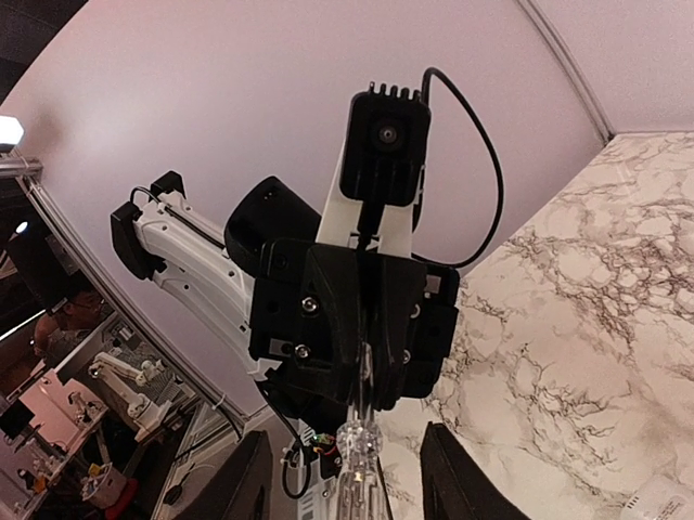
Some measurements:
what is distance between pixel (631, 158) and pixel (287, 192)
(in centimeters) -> 61.5cm
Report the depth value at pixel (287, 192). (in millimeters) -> 255mm
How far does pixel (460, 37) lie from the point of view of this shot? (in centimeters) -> 61.3cm
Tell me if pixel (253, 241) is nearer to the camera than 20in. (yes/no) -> yes
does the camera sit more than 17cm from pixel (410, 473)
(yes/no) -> yes
